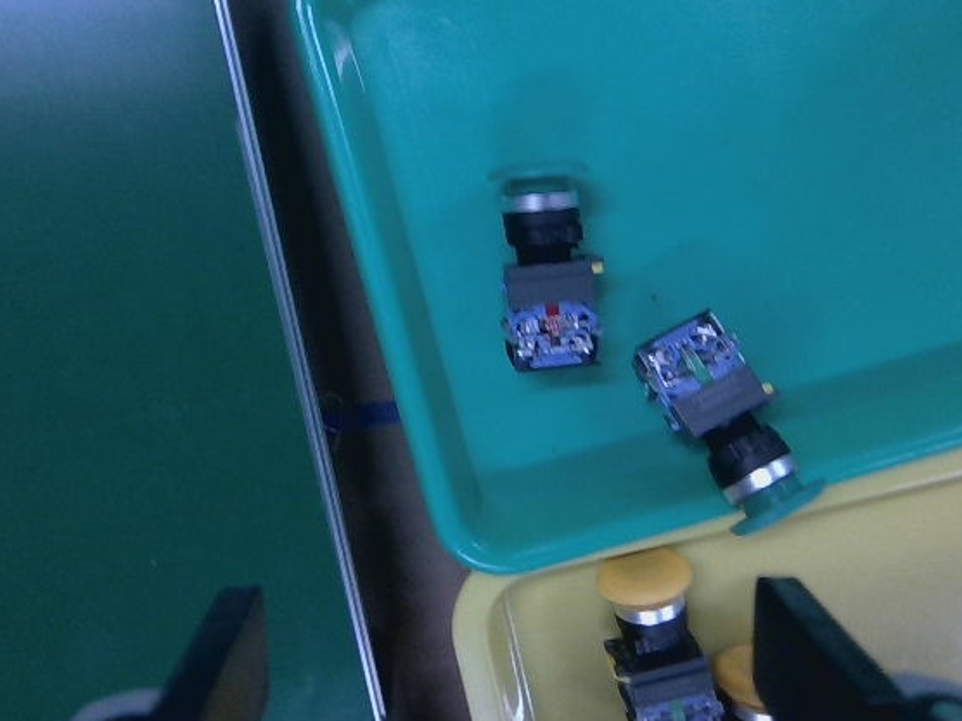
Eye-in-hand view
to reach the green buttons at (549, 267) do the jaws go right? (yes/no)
Yes
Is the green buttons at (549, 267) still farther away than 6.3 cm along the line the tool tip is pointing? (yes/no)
Yes
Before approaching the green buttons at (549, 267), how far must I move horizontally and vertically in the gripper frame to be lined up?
Right: 2.7 cm, then up: 5.8 cm
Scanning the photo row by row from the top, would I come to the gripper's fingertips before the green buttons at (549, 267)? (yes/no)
No
